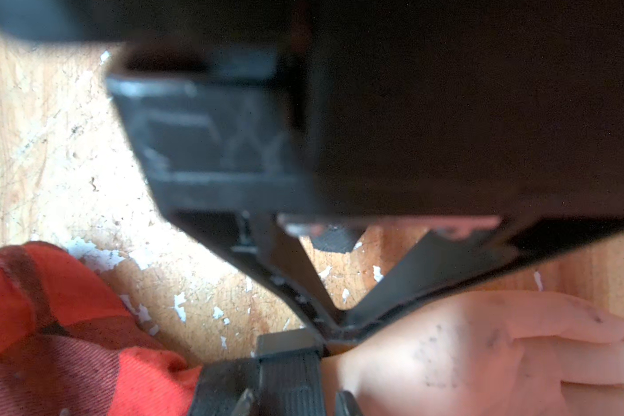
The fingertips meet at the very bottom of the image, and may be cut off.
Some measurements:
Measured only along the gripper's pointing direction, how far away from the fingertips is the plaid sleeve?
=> 0.007 m from the fingertips.
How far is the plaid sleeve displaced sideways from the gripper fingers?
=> Should be 0.092 m left.
